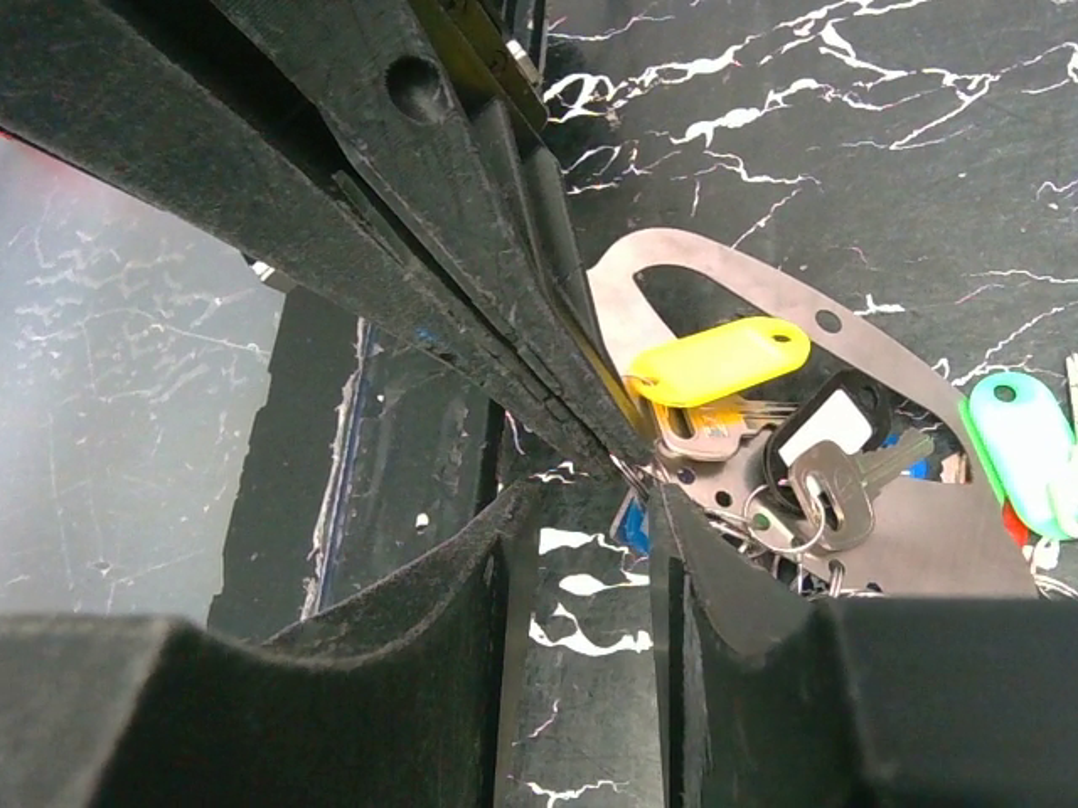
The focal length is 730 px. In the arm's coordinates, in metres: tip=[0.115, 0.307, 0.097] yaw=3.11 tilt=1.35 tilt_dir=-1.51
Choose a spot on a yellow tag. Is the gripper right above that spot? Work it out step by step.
Yellow tag: pixel (713, 362)
Where the gripper would land: (701, 582)
Error right in the picture ≈ 0.024 m
Error up in the picture ≈ 0.036 m
Picture right, in the arm's axes = (cos(yaw), sin(yaw)) = (cos(3.11), sin(3.11)) = (-1.000, 0.032)
Picture up, in the arm's axes = (-sin(yaw), cos(yaw)) = (-0.032, -1.000)
Move = error right × picture right + error up × picture up = 0.024 × (-1.000, 0.032) + 0.036 × (-0.032, -1.000) = (-0.025, -0.035) m
New position = tip + move = (0.115, 0.307) + (-0.025, -0.035) = (0.090, 0.272) m
Distance to move = √((-0.025)² + (-0.035)²) = 0.043 m
Lined up (within 0.02 m)? 0.043 ≥ 0.02, so no
